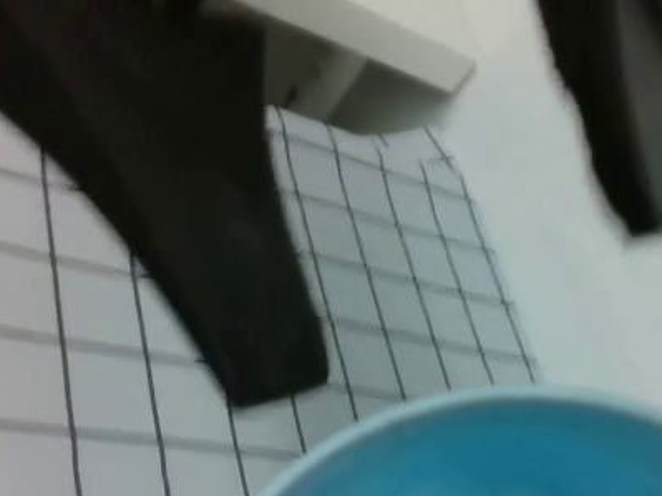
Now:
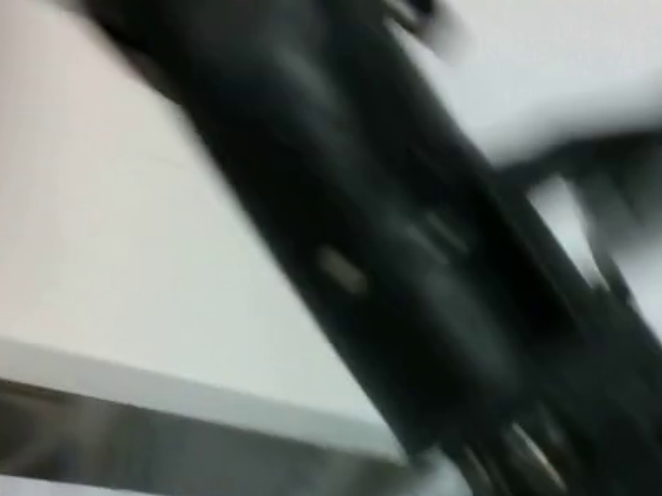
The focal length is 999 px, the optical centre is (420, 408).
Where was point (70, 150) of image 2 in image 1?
out of view
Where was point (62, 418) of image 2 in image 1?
out of view
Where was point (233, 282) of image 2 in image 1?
out of view
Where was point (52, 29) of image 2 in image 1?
out of view
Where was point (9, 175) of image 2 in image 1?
out of view
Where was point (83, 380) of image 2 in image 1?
out of view
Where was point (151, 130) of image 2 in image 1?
out of view
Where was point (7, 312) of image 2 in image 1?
out of view
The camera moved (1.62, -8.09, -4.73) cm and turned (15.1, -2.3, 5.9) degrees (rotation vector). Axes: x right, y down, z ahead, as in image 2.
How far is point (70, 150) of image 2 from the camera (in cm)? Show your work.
Same point in image 1: out of view, so can't triangulate
Depth by eye ≈ 80.1 cm
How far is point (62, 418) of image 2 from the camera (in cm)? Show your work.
Same point in image 1: out of view, so can't triangulate
Depth by eye ≈ 67.2 cm
